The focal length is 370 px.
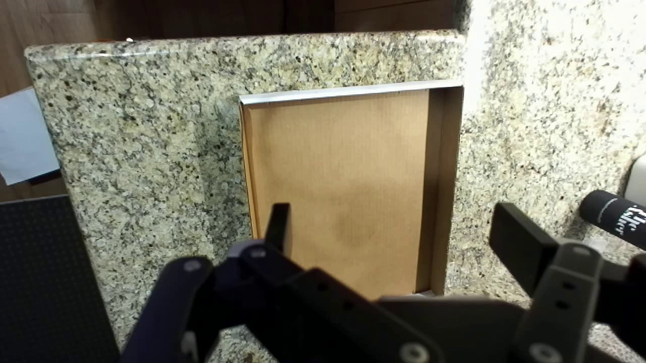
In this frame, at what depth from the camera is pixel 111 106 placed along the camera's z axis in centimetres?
46.1

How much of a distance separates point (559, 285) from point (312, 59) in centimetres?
46.2

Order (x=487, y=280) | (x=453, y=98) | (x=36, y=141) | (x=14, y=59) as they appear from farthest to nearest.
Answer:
(x=14, y=59) → (x=36, y=141) → (x=487, y=280) → (x=453, y=98)

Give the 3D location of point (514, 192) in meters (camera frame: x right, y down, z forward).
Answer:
(0.354, 0.019, 0.694)

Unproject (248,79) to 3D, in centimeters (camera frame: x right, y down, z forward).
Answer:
(-10.3, -13.7, 49.4)

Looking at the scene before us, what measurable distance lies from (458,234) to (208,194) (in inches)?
17.63

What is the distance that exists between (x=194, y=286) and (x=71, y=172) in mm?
478

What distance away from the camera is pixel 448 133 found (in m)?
0.591

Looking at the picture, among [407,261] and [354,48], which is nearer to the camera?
[354,48]

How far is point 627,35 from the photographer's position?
24.94 inches

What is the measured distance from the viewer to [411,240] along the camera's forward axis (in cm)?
66.5

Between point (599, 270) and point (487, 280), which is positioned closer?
point (599, 270)

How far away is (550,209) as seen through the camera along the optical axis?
73.8 cm

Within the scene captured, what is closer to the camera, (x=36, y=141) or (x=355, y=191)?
(x=355, y=191)

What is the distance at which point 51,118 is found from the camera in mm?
448

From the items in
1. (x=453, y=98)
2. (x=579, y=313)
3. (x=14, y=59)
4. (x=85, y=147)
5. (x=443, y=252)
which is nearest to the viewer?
(x=579, y=313)

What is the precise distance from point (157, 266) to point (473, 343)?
559mm

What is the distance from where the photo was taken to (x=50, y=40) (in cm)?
128.3

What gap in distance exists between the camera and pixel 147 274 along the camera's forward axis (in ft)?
1.819

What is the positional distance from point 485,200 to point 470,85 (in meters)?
0.217

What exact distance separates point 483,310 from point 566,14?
0.668m

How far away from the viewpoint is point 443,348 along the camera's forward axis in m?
0.081

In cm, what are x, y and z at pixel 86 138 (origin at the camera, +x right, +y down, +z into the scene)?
(-30.1, -5.5, 46.6)
